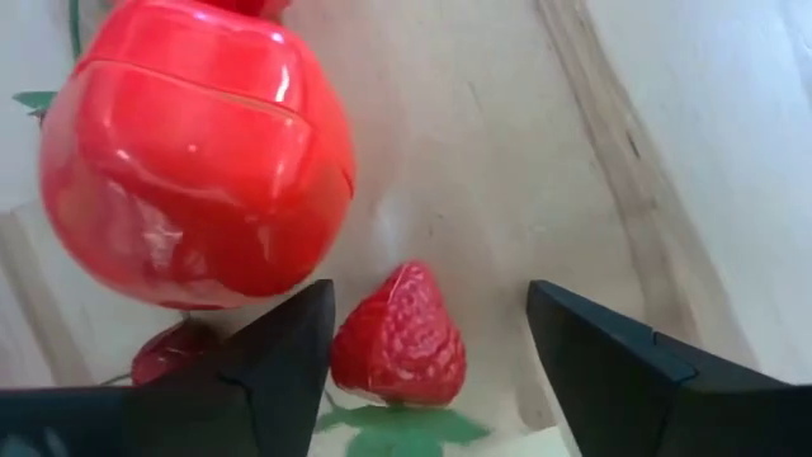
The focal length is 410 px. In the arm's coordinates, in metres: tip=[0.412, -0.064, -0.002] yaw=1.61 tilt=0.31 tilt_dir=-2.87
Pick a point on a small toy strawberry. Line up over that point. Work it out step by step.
Small toy strawberry: at (397, 337)
Where the gripper would land: (444, 297)
Gap right in the image: about -0.011 m
Gap up in the image: about -0.005 m
Image right, in the arm's axes = (cos(yaw), sin(yaw)) = (cos(1.61), sin(1.61)) = (-0.039, 0.999)
Image up, in the arm's axes = (-sin(yaw), cos(yaw)) = (-0.999, -0.039)
Move = gap right * image right + gap up * image up = -0.011 * (-0.039, 0.999) + (-0.005) * (-0.999, -0.039) = (0.005, -0.011) m
Target = tip + move = (0.412, -0.064) + (0.005, -0.011) = (0.417, -0.075) m
Distance to move = sqrt(0.005^2 + (-0.011)^2) = 0.012 m
Lined up already (within 0.02 m)? 0.012 < 0.02, so yes
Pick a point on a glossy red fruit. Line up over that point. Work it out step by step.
Glossy red fruit: at (190, 178)
Where the gripper would land: (444, 297)
Gap right in the image: about -0.036 m
Gap up in the image: about 0.028 m
Image right, in the arm's axes = (cos(yaw), sin(yaw)) = (cos(1.61), sin(1.61)) = (-0.039, 0.999)
Image up, in the arm's axes = (-sin(yaw), cos(yaw)) = (-0.999, -0.039)
Move = gap right * image right + gap up * image up = -0.036 * (-0.039, 0.999) + 0.028 * (-0.999, -0.039) = (-0.027, -0.037) m
Target = tip + move = (0.412, -0.064) + (-0.027, -0.037) = (0.385, -0.101) m
Distance to move = sqrt((-0.027)^2 + (-0.037)^2) = 0.046 m
Lined up already (within 0.02 m)? 0.046 >= 0.02, so no
